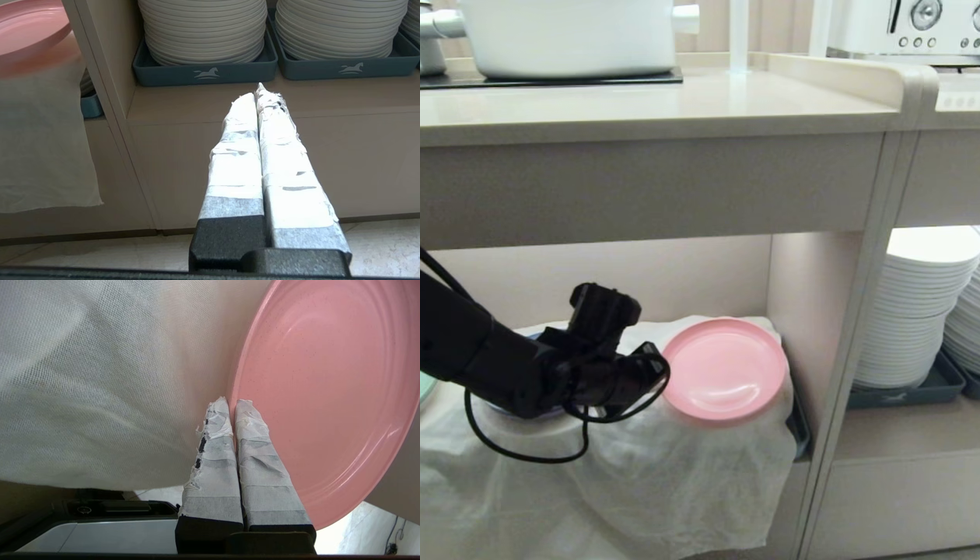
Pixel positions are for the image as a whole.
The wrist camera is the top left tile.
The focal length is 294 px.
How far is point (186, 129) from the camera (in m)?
0.493
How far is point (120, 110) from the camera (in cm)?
46.5
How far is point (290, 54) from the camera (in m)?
0.567
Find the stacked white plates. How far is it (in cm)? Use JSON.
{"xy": [201, 1], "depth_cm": 45.4}
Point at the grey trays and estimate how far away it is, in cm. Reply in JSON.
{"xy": [205, 72], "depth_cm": 52.2}
